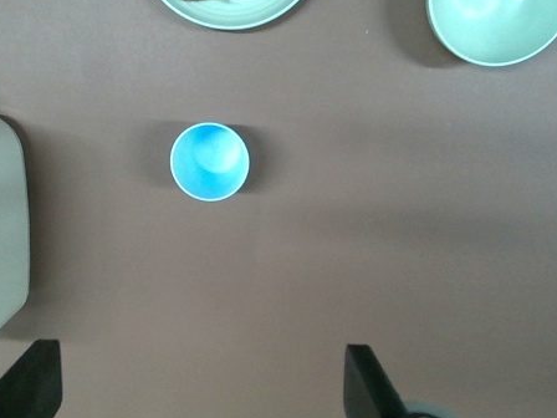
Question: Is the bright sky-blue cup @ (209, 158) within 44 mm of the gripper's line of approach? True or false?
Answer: False.

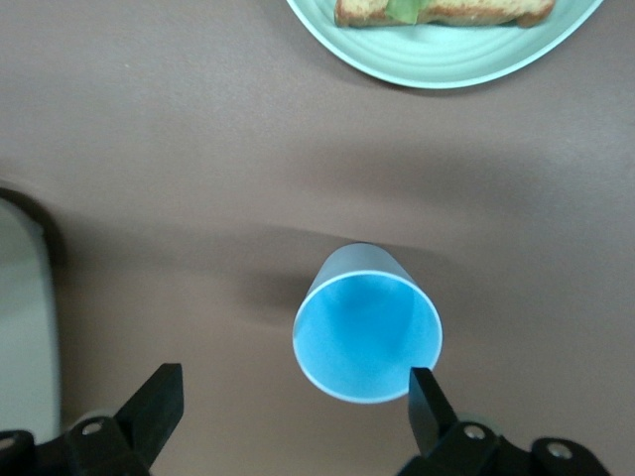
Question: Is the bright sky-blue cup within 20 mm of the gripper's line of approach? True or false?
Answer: False.

